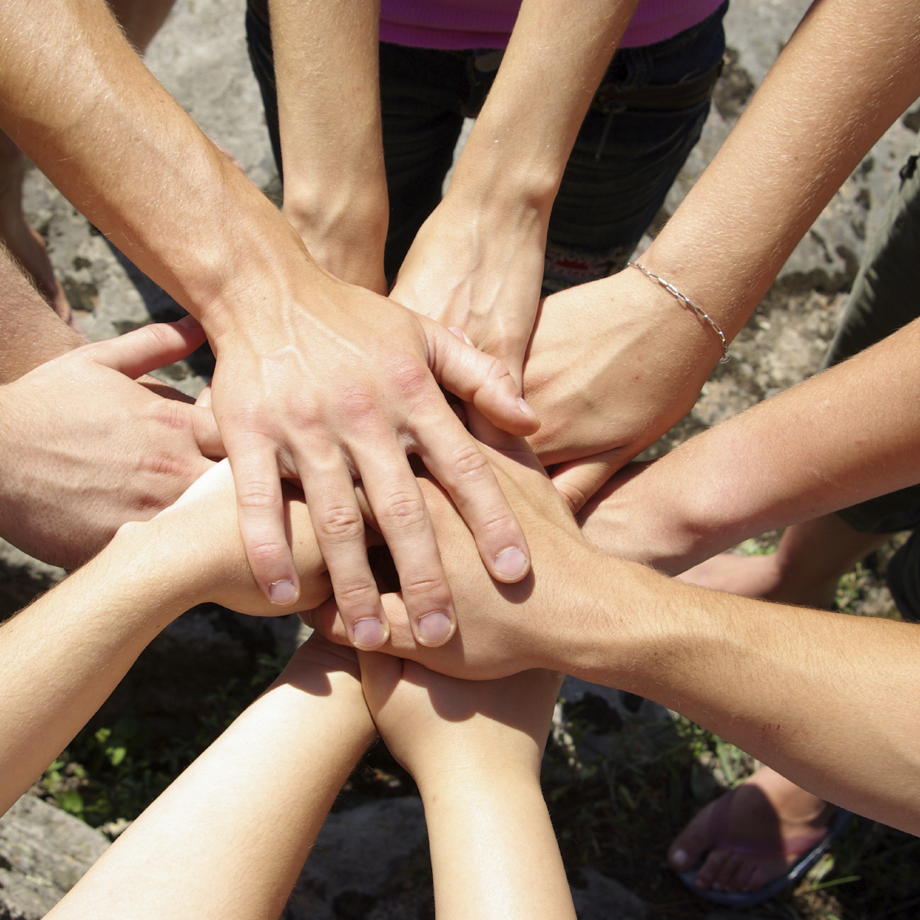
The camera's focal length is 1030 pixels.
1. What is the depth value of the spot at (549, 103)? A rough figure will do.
It's about 55 cm away.
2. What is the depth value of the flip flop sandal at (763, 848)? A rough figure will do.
It's about 74 cm away.
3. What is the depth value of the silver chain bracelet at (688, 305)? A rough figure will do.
It's about 57 cm away.
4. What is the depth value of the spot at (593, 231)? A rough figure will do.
It's about 69 cm away.
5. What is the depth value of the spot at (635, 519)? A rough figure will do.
It's about 58 cm away.
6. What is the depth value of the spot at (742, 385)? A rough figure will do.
It's about 97 cm away.
